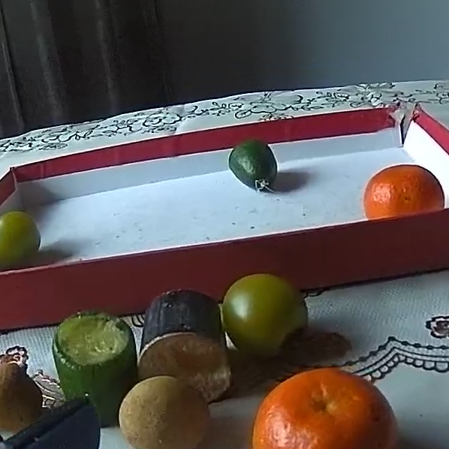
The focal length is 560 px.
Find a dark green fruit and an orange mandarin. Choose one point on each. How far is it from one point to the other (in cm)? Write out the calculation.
Dark green fruit: at (254, 163), depth ≈ 36.9 cm
Orange mandarin: at (404, 191), depth ≈ 28.2 cm
Offset in the image plane ≈ 8.7 cm
Depth offset = 36.9 - 28.2 = 8.7 cm
Straight-line distance = sqrt(offset in the image plane^2 + depth offset^2) = sqrt(8.7^2 + 8.7^2) = 12.3 cm
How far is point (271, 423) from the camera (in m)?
0.159
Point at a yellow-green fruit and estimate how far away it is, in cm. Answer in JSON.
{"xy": [13, 236], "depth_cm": 30.1}
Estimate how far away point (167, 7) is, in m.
1.232
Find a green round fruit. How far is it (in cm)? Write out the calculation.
Location: (263, 313)
Opposite edges: (232, 284), (288, 341)
Size in pixels = sqrt((288 - 232)^2 + (341 - 284)^2) = 80 px
Actual size ≈ 3.2 cm
Depth = focal length * actual size / size in pixels = 560 * 3.2 / 80 = 22.4 cm
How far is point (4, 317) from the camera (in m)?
0.252
